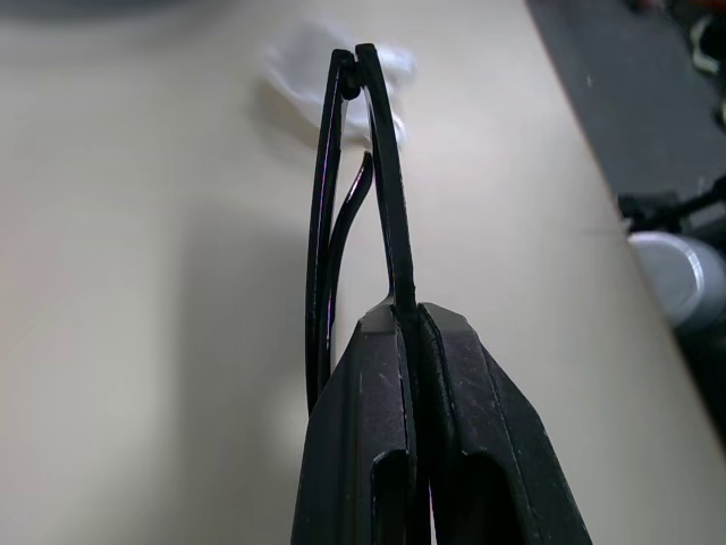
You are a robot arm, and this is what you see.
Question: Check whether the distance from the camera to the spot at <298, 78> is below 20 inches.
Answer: yes

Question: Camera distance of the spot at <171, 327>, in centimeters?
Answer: 14.4 centimeters

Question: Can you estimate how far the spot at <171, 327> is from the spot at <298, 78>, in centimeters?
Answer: 11.2 centimeters

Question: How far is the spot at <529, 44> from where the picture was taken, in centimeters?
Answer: 24.6 centimeters

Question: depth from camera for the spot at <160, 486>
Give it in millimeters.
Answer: 126 millimeters

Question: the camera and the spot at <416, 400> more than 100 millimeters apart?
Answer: no

